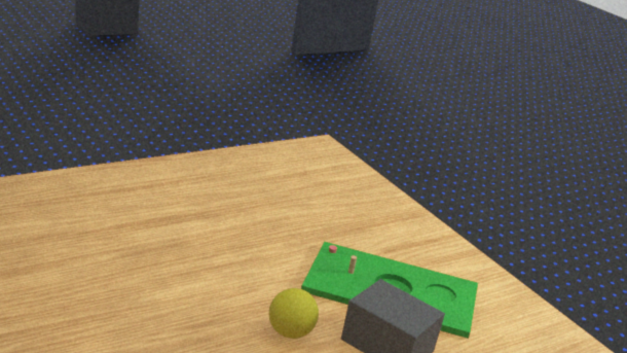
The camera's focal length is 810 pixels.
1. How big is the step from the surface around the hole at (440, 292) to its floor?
0.004 metres
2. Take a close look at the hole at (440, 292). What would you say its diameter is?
0.040 metres
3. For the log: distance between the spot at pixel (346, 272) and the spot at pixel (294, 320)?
0.171 metres
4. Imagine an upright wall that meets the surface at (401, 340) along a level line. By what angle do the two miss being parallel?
0 deg
